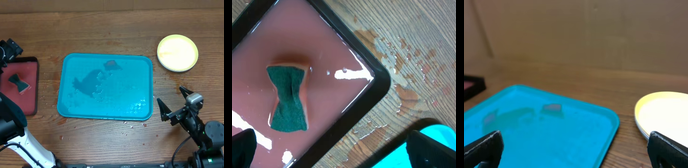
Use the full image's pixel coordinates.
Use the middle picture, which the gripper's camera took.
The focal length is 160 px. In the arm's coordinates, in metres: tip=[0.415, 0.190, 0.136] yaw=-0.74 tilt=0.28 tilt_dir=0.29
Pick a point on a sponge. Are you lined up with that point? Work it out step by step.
Sponge: at (289, 99)
Where the gripper would land: (317, 85)
Gap right in the picture ≈ -0.037 m
Gap up in the picture ≈ -0.011 m
Picture right, in the arm's axes = (cos(yaw), sin(yaw)) = (cos(-0.74), sin(-0.74)) = (0.738, -0.674)
Picture up, in the arm's axes = (-sin(yaw), cos(yaw)) = (0.674, 0.738)
Move = gap right × picture right + gap up × picture up = -0.037 × (0.738, -0.674) + (-0.011) × (0.674, 0.738) = (-0.035, 0.017) m
New position = tip + move = (0.415, 0.190) + (-0.035, 0.017) = (0.380, 0.207) m
Distance to move = √((-0.035)² + 0.017²) = 0.039 m
Lined up (within 0.02 m)? 0.039 ≥ 0.02, so no
